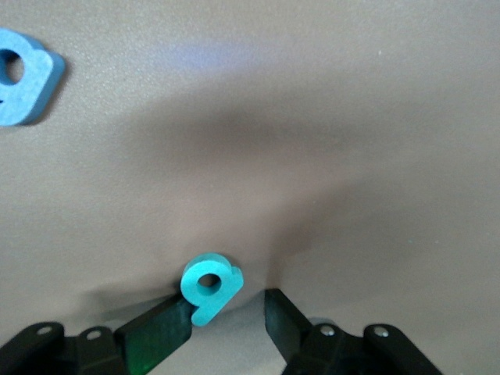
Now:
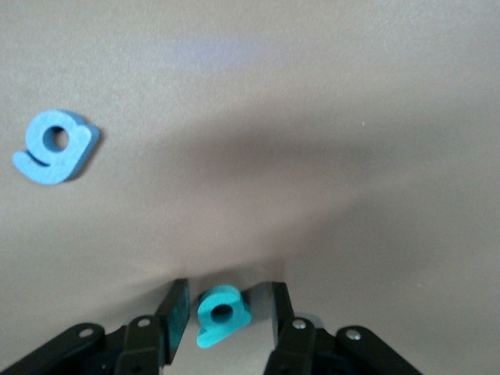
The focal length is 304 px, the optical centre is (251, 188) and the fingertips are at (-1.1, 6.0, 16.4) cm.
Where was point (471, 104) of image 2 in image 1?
out of view
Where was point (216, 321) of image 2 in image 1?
[204, 294]
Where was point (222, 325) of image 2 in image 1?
[212, 296]
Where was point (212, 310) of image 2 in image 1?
[198, 280]
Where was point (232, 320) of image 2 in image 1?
[222, 289]
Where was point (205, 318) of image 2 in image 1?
[191, 292]
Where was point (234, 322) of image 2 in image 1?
[225, 290]
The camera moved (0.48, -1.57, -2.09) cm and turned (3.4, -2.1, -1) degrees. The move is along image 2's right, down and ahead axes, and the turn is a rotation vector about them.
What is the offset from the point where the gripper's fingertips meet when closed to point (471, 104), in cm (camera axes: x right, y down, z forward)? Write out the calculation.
In image 1: out of view, so can't triangulate
Depth by eye ~ 14.8 cm
Right of the camera ~ 10.9 cm
Down from the camera ~ -4.2 cm
From the fingertips = (right, down, depth) - fingertips = (10.9, -4.2, 14.8) - (-1.1, 6.0, 16.4) = (12.0, -10.2, -1.6) cm
Is that point where the fingertips would close? no
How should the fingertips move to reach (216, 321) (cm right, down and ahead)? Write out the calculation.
In image 1: (204, 294)
Lens distortion: small
With the camera's turn undone = (204, 294) rotated by (-3.4, 2.1, 1) degrees = (212, 313)
Parallax in y = 313 - 321 = -8 px, too small to triangulate
Depth by eye ~ 15.6 cm
Right of the camera = (x - centre x) * depth / focal length = (216 - 251) * 15.6 / 304 = -1.8 cm
Down from the camera = (y - centre y) * depth / focal length = (321 - 188) * 15.6 / 304 = 6.8 cm
From the fingertips = (right, down, depth) - fingertips = (-1.8, 6.8, 15.6) - (-1.1, 6.0, 16.4) = (-0.7, 0.8, -0.8) cm
Is that point where the fingertips would close? yes
